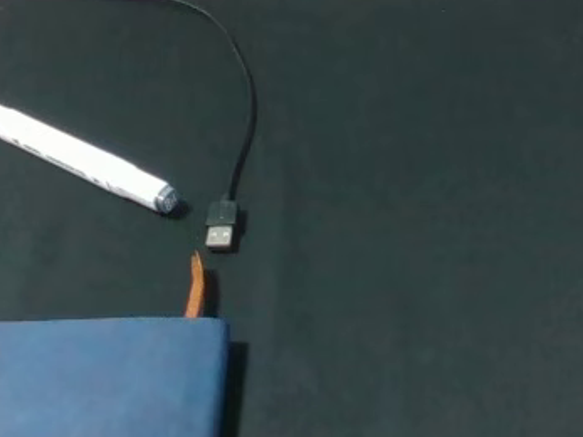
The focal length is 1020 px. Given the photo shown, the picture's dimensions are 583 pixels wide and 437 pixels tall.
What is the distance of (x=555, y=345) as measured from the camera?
1.466 feet

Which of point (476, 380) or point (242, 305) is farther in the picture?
point (242, 305)

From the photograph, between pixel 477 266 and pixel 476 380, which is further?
pixel 477 266

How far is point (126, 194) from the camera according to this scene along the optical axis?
0.534 metres

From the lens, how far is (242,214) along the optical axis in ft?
1.724

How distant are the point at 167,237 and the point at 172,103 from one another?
0.107m

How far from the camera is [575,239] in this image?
487mm

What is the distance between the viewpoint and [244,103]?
587mm

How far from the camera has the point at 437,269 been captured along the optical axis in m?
0.485

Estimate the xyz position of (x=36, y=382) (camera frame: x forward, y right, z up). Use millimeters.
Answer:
(441, -109, -70)

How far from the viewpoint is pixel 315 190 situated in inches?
20.90

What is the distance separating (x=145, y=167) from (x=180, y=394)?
168 millimetres

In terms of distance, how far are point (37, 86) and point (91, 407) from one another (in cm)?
25.6

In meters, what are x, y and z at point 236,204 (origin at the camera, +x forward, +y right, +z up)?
(0.519, -0.028, 0.007)

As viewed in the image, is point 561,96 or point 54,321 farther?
point 561,96

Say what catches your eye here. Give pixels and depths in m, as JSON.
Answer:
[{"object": "USB plug", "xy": [222, 232], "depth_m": 0.508}, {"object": "orange ribbon", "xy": [199, 288], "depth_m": 0.478}, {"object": "white pen", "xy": [71, 153], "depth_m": 0.554}]

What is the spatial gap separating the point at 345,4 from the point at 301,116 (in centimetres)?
10.7

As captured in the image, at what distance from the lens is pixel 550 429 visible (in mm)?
419
